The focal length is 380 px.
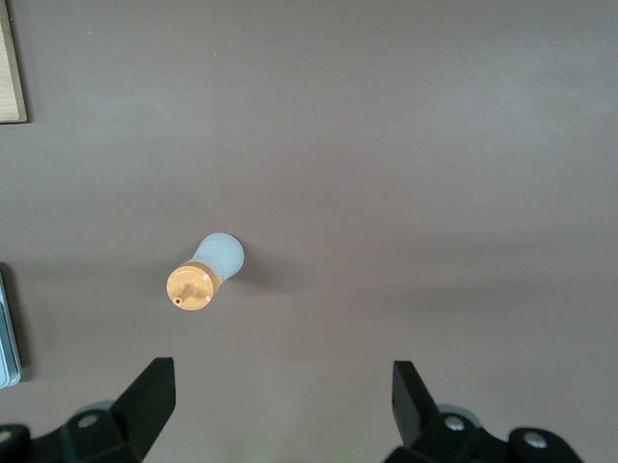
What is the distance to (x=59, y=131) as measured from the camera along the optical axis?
1.758 ft

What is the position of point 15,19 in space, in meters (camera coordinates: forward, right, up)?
(0.508, -0.403, 0.291)

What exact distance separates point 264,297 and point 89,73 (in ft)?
1.341

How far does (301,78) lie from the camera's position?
52.4 centimetres

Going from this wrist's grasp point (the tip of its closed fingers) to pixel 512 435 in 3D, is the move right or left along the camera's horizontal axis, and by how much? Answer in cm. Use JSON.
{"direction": "right", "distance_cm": 6.4}

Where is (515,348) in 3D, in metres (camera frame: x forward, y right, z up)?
(0.604, 0.332, -0.189)

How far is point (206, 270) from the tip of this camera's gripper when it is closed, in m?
0.276

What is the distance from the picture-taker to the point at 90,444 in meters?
0.093

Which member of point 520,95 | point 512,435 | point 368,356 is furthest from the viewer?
point 368,356

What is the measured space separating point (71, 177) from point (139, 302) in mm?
213

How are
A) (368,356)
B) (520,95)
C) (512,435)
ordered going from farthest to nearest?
(368,356), (520,95), (512,435)

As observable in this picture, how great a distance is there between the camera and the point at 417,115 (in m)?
0.534

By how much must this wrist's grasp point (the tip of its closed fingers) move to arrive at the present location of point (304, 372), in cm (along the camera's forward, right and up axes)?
(44.6, 0.0, -16.9)

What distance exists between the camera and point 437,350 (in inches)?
23.75

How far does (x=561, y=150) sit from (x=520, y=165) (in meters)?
0.062

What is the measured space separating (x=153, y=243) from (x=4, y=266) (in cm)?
23.7

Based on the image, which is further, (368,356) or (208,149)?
(368,356)

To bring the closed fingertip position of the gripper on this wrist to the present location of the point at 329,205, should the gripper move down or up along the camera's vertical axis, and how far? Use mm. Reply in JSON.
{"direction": "up", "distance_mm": 100}

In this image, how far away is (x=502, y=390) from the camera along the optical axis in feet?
2.027

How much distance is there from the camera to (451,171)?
0.549m

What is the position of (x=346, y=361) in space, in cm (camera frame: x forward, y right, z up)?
(60.6, 5.7, -20.8)

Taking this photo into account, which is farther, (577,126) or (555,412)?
(555,412)

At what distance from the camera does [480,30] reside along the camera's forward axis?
0.513 metres

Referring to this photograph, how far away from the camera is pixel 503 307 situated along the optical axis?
590mm

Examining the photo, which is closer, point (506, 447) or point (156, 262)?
point (506, 447)

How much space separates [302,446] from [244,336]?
0.224m

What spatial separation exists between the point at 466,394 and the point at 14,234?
761 mm
